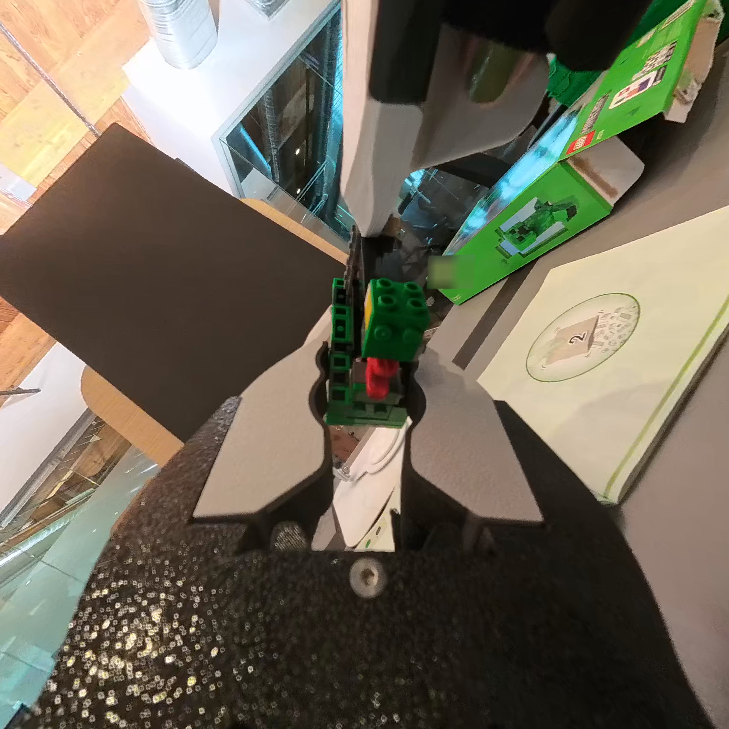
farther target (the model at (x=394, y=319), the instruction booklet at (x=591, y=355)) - The instruction booklet.
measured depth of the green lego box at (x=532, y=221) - 34.9 centimetres.
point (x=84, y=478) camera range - 341.3 centimetres.
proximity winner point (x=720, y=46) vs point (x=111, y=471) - Point (x=720, y=46).
